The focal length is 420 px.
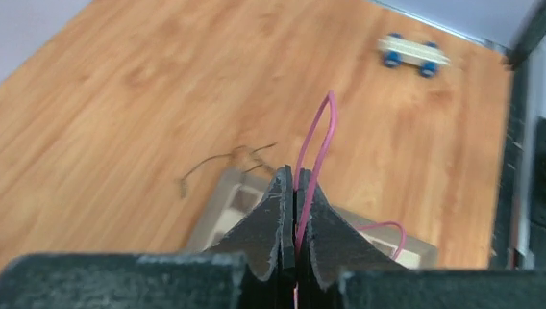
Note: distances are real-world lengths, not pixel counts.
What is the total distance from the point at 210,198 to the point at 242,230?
0.43 m

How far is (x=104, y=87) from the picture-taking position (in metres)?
0.61

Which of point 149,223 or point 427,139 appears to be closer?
point 149,223

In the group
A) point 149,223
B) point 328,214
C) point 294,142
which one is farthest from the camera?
point 294,142

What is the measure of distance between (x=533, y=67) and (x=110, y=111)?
727 mm

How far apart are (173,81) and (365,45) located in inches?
13.03

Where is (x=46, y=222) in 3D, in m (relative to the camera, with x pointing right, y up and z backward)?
(-0.263, -0.079, -0.504)

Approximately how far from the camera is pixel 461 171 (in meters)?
0.60

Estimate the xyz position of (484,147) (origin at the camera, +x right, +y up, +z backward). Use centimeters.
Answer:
(33.1, 1.0, -62.9)

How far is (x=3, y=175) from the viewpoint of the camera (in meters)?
0.53

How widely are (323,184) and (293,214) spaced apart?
0.47 metres

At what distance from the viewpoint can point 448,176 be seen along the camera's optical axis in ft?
1.96

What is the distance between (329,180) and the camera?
0.57 m

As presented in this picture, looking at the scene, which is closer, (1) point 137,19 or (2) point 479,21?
(1) point 137,19

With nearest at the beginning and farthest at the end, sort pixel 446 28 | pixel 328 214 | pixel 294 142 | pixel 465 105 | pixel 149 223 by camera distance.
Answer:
pixel 328 214 < pixel 149 223 < pixel 294 142 < pixel 465 105 < pixel 446 28

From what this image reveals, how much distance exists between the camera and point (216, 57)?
2.155ft

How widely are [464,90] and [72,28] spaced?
64.6 centimetres

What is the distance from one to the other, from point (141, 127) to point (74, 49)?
7.00 inches

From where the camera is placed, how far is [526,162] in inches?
24.41

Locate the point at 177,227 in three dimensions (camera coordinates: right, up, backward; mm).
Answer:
(-115, -88, -518)

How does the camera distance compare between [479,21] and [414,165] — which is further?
[479,21]

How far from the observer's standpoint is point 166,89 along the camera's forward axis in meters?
0.62

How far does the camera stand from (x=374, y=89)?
2.170ft
